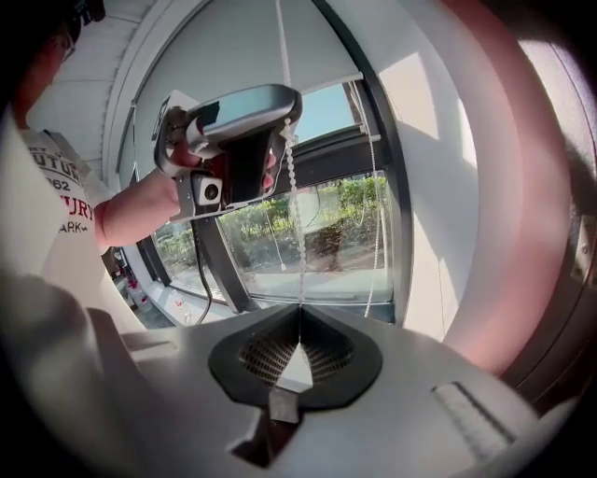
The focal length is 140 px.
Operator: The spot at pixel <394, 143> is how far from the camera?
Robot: 288 mm
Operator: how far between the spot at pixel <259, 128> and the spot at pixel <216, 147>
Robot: 61 mm
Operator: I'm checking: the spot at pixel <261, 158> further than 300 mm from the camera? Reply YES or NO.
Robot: NO
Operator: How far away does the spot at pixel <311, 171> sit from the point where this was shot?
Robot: 424 mm
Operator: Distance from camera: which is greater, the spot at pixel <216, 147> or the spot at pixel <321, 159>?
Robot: The spot at pixel <321, 159>
